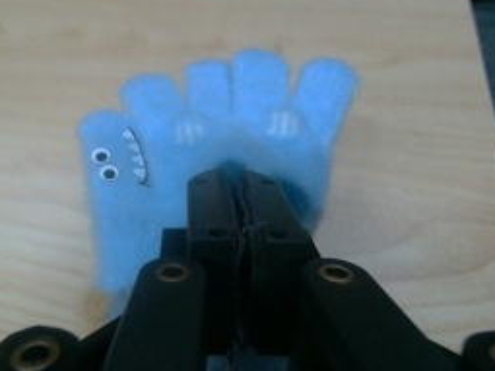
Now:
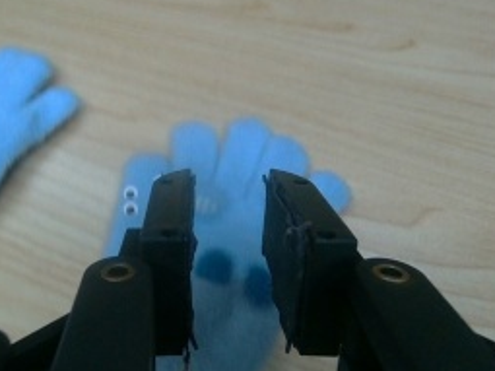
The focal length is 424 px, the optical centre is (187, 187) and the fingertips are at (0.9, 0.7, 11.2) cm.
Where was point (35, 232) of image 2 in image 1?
out of view
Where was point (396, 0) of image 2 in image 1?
[264, 11]
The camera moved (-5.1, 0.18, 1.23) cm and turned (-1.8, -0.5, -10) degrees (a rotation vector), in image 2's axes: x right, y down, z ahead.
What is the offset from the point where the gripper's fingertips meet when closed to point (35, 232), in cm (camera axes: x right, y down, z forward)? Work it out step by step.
Same point in image 1: out of view, so can't triangulate
Depth by eye: about 16.8 cm
Right of the camera = (x - centre x) * depth / focal length = (35 - 187) * 16.8 / 424 = -6.0 cm
Down from the camera = (y - centre y) * depth / focal length = (232 - 187) * 16.8 / 424 = 1.8 cm
From the fingertips = (right, down, depth) - fingertips = (-6.0, 1.8, 16.8) - (0.9, 0.7, 11.2) = (-6.9, 1.1, 5.6) cm
Between the fingers? no
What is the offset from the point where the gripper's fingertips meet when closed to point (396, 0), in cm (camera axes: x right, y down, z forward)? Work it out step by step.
Same point in image 1: (264, 11)
Lens distortion: small
Corrected for the turn = (264, 11) rotated by (1.8, 0.5, 10) degrees = (300, 12)
Parallax in x = 300 - 396 = -96 px
Pixels from centre = 300 - 187 = 113 px
Depth = (focal length * move right - pixels from centre * move ahead) / parallax = (424 * (-5.1) - 113 * 1.23) / (-96) = (-2162.4 - 138.99) / (-96) = -2301.39 / (-96) = 24.0 cm
Right of the camera: about 12.0 cm
Down from the camera: about -10.7 cm
From the fingertips = (right, down, depth) - fingertips = (12.0, -10.7, 24.0) - (0.9, 0.7, 11.2) = (11.1, -11.4, 12.8) cm
Between the fingers? no
